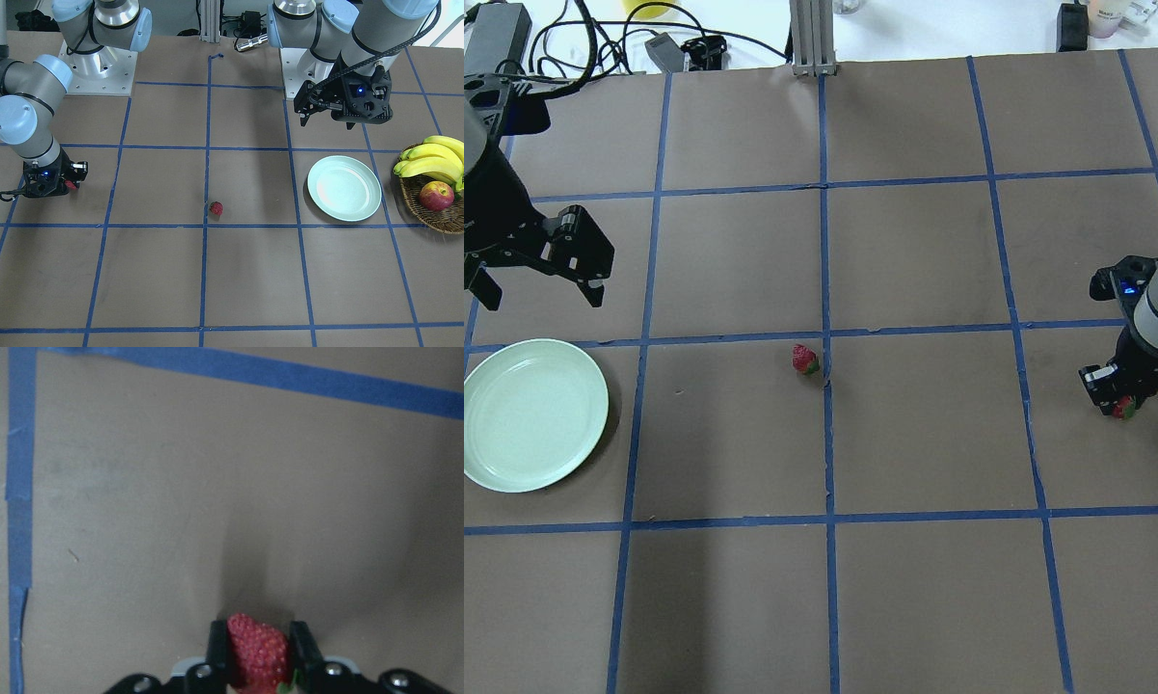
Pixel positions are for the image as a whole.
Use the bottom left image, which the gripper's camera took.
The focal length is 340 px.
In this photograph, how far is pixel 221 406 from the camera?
13.2 cm

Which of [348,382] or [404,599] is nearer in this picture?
[348,382]

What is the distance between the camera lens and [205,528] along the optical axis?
0.144 meters

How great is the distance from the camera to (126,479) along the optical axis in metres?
0.138

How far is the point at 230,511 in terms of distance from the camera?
143 mm

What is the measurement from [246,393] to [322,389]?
0.099 ft

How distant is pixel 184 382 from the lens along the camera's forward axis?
0.424 feet

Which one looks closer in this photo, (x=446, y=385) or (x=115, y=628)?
(x=446, y=385)

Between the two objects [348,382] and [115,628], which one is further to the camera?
[115,628]

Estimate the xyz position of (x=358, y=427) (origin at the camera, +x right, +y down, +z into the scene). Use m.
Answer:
(0.050, -0.038, 0.135)

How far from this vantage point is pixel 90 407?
5.14 inches

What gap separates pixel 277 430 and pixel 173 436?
4.2 cm

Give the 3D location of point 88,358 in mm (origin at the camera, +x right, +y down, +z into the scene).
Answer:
(-54, -61, 126)

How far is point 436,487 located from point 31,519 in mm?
172

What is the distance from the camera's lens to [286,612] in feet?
0.510

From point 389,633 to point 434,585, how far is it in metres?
0.031

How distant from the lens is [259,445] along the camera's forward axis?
13.6cm
